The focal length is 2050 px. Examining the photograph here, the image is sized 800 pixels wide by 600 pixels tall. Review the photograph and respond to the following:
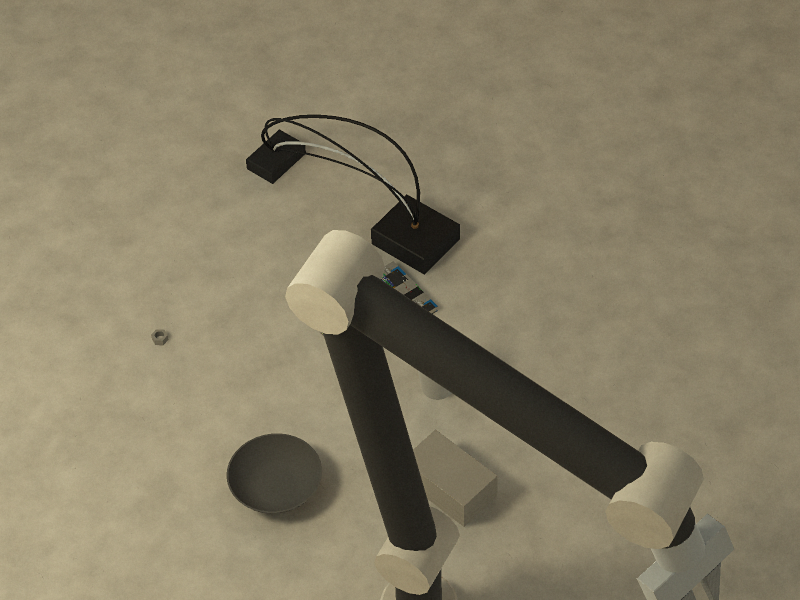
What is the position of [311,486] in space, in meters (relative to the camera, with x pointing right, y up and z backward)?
(-0.148, -0.313, -3.435)

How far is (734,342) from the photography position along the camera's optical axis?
11.915 feet

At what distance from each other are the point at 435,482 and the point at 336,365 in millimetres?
629

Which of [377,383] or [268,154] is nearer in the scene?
[377,383]

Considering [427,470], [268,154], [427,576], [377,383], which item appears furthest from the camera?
[268,154]

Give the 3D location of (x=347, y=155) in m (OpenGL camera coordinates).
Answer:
(-0.097, 0.267, -3.789)

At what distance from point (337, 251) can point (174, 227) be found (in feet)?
3.889

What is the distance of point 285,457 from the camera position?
3484mm

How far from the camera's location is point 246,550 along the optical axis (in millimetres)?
3384

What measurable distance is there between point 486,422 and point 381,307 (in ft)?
2.919

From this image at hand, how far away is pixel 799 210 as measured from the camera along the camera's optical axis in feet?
12.544

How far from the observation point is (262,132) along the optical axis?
151.43 inches

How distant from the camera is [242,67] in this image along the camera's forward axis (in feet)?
13.445

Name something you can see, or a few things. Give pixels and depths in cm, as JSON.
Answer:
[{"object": "bowl", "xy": [274, 473], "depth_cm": 347.5}]

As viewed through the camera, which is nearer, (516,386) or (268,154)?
(516,386)

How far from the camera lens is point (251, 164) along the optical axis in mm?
3898

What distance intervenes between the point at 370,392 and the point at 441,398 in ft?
2.427

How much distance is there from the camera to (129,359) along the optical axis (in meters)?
3.641
